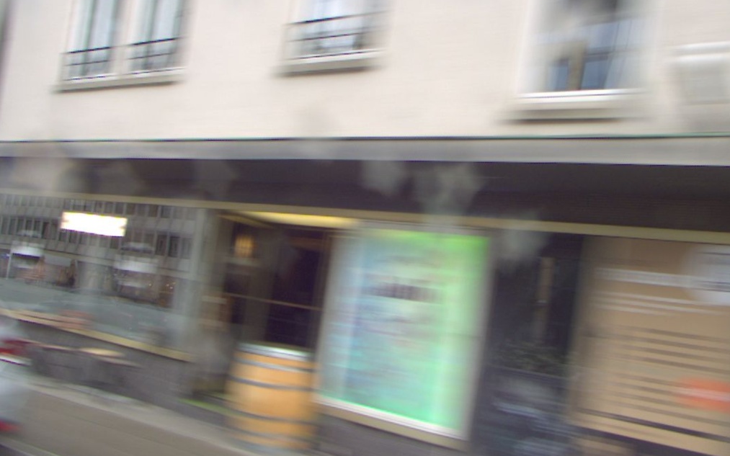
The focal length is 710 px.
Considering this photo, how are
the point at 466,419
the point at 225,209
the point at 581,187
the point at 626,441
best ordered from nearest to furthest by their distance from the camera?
1. the point at 626,441
2. the point at 581,187
3. the point at 466,419
4. the point at 225,209

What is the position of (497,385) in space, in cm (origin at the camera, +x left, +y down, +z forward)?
(-117, 133, 613)

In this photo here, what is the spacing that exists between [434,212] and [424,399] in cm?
162

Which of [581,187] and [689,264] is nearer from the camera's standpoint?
[689,264]

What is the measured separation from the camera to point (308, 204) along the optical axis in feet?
24.3

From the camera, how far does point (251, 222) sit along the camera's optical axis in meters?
8.49

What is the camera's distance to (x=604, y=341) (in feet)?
17.6

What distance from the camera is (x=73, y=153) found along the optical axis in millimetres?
8557

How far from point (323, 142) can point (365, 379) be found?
209 centimetres

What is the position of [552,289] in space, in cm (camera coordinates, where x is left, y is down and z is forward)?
(-206, 65, 774)

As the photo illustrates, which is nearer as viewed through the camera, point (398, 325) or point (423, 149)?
point (423, 149)

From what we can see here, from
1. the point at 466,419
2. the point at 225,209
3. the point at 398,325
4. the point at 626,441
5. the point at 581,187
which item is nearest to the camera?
the point at 626,441

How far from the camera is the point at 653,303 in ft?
17.2

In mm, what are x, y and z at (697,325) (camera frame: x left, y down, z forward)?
(-2411, 678, 5054)

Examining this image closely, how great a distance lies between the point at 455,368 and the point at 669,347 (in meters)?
1.76

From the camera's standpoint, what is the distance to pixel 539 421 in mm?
5857

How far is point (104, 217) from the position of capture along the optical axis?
9.52 m

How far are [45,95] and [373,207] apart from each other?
628 centimetres

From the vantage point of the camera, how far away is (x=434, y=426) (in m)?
6.03

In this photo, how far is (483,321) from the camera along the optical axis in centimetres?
618

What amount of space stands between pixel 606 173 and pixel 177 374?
528 centimetres

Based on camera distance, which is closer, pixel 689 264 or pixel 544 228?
pixel 689 264

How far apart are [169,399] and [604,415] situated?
499 centimetres
